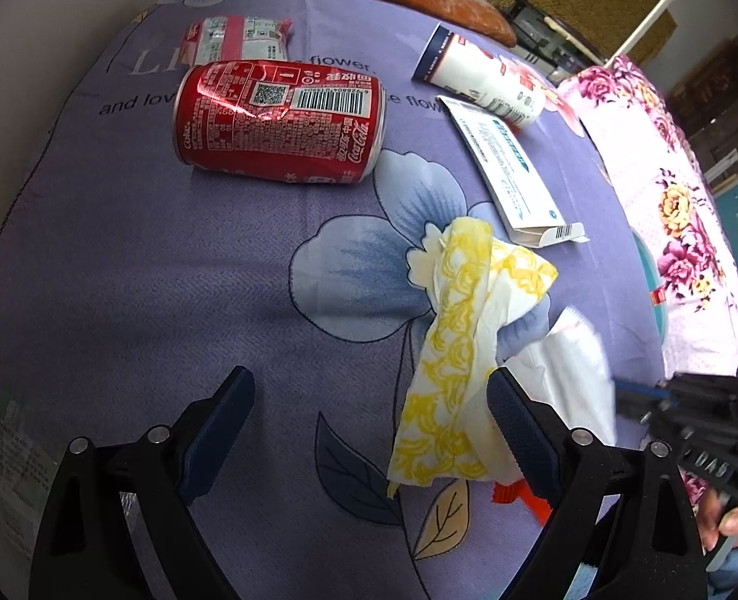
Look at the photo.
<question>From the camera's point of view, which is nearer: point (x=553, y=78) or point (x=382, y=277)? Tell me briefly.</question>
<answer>point (x=382, y=277)</answer>
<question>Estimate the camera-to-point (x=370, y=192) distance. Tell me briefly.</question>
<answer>I'd estimate 16.5 centimetres.</answer>
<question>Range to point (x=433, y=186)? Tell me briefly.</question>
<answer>The camera is 18.5 centimetres from point (x=433, y=186).</answer>
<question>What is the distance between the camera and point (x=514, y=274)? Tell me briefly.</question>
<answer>Its depth is about 15.2 centimetres.</answer>
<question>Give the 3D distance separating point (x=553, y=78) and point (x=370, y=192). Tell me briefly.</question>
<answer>It comes to 169.2 centimetres.</answer>
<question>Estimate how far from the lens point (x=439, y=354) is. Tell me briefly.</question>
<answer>Roughly 12.8 centimetres.</answer>
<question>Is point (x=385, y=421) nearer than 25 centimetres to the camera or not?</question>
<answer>yes</answer>
